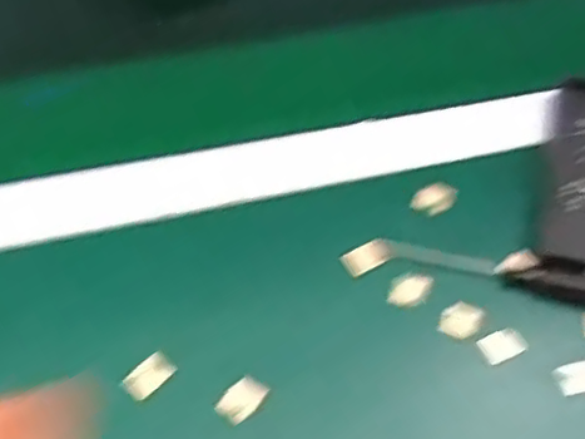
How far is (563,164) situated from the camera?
17.94 inches

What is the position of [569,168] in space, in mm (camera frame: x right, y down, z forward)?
(160, -29, 456)

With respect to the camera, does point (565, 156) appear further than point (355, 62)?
No

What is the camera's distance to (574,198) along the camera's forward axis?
0.45 m

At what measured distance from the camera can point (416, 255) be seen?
43.9 cm

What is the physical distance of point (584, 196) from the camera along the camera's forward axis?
17.55 inches

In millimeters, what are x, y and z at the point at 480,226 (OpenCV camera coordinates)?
(109, 4, 458)

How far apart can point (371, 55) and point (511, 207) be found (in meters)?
0.55

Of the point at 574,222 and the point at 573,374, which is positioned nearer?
the point at 573,374

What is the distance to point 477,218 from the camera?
1.503 feet

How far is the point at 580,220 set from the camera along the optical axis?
0.45 meters

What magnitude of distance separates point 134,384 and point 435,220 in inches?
7.68

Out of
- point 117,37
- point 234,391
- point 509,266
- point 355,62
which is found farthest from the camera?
point 117,37

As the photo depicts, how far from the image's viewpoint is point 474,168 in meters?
0.45

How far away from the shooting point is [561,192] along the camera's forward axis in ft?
1.48

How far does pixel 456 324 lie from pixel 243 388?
117 mm

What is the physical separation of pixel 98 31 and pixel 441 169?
108.9cm

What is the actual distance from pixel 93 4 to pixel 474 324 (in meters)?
1.16

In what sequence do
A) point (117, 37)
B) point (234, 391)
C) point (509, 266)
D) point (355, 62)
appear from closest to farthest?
point (234, 391) → point (509, 266) → point (355, 62) → point (117, 37)

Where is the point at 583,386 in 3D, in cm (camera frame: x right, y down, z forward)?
(14.9, 8.6, 40.5)

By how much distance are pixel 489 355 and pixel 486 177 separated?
104 millimetres

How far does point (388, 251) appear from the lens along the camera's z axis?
0.44m
